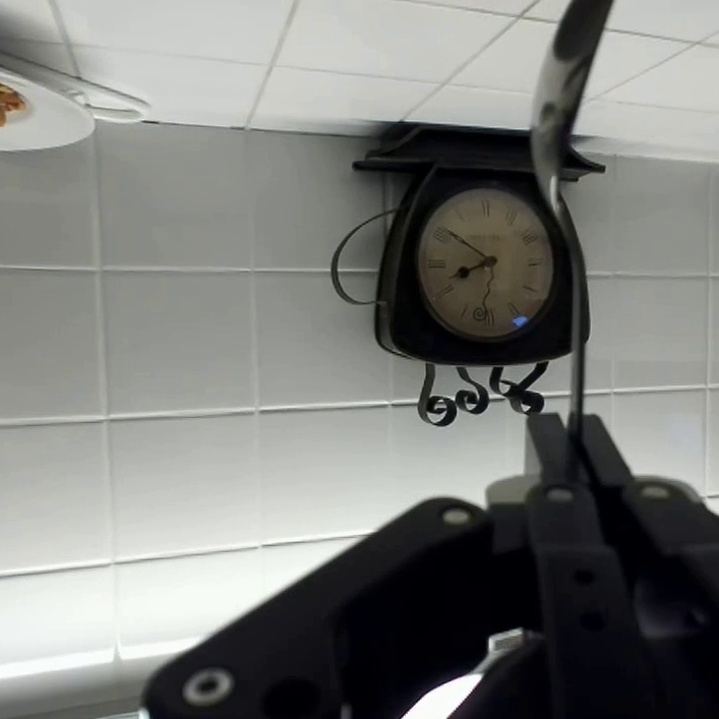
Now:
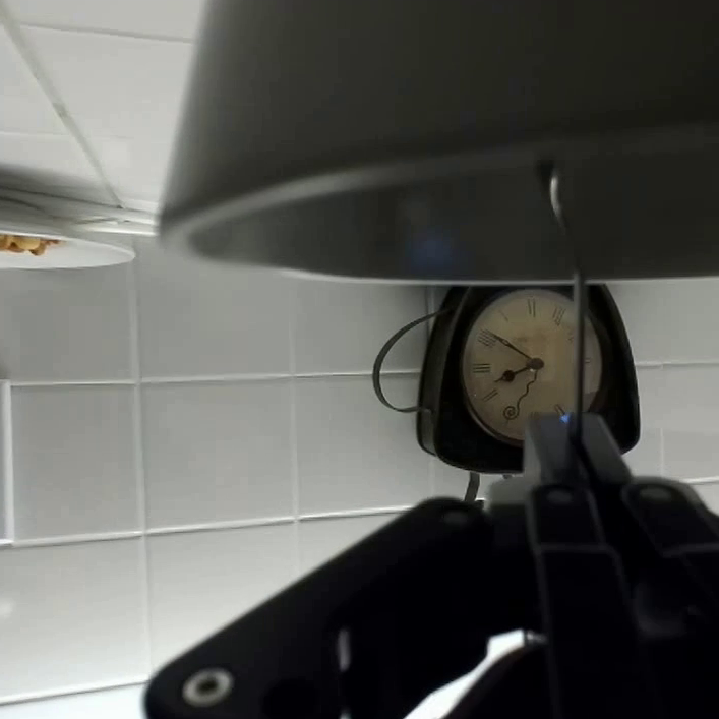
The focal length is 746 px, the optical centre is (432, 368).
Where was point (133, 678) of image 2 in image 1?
[97, 560]
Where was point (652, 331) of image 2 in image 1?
[604, 240]
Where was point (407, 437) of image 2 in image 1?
[365, 330]
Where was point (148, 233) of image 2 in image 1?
[111, 119]
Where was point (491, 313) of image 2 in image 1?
[446, 211]
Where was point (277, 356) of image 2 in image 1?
[237, 250]
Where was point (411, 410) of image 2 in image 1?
[369, 303]
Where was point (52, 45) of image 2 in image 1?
out of view
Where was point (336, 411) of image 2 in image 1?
[295, 306]
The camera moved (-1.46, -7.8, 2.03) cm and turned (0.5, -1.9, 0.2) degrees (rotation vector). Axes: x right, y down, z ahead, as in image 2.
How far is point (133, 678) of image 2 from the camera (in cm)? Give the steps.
Same point in image 1: (97, 560)
Lens distortion: small
With the camera's turn undone = (97, 560) rotated by (-0.5, 1.9, -0.2) degrees = (126, 565)
Shift in y = 565 - 678 = -113 px
Pixels from centre = 565 - 368 = 197 px
Depth = (focal length * move down - pixels from centre * move ahead) / shift = (746 * (-7.8) - 197 * 2.03) / (-113) = (-5818.8 - 399.91) / (-113) = -6218.71 / (-113) = 55.0 cm
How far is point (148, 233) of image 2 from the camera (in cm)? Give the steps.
Same point in image 1: (111, 119)
Lens distortion: small
With the camera's turn undone = (111, 119) rotated by (-0.5, 1.9, -0.2) degrees = (140, 131)
Shift in y = 131 - 233 = -102 px
Pixels from centre = 131 - 368 = -237 px
Depth = (focal length * move down - pixels from centre * move ahead) / shift = (746 * (-7.8) - (-237) * 2.03) / (-102) = (-5818.8 - (-481.11)) / (-102) = -5337.69 / (-102) = 52.3 cm
